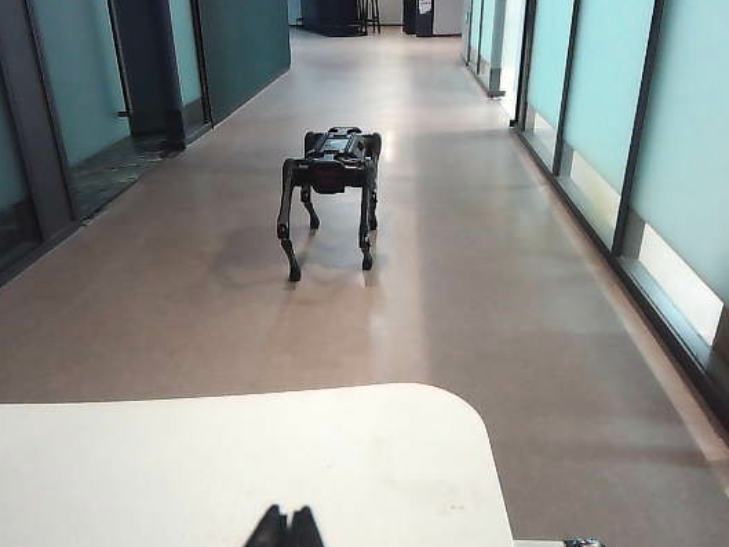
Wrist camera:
How far into the scene is the table @ 179,473, counting from the camera?
=> 0.35 m
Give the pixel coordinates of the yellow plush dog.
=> This photo doesn't show any yellow plush dog.
How far off is the robot dog from whoever took this picture?
=> 2.09 m
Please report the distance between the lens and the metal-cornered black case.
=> I can't answer that: there isn't a metal-cornered black case in the photo.
